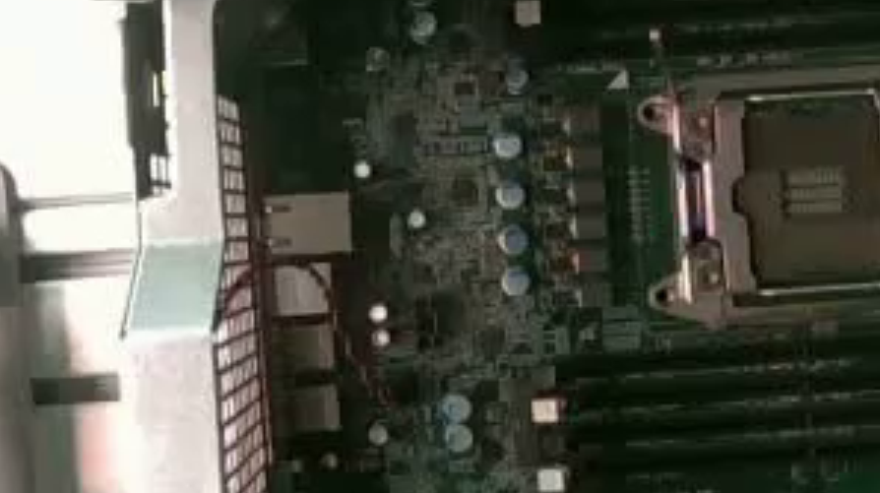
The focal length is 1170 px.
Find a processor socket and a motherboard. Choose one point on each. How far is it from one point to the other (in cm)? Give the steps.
Processor socket: at (813, 205), depth ≈ 35.3 cm
Motherboard: at (798, 261), depth ≈ 35.3 cm
Offset in the image plane ≈ 1.8 cm
Depth offset = 35.3 - 35.3 = 0.0 cm
Total distance = √(offset in the image plane² + depth offset²) = √(1.8² + 0.0²) = 1.8 cm
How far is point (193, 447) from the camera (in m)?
0.203
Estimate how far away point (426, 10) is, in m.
0.355
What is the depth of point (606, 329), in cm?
35.5
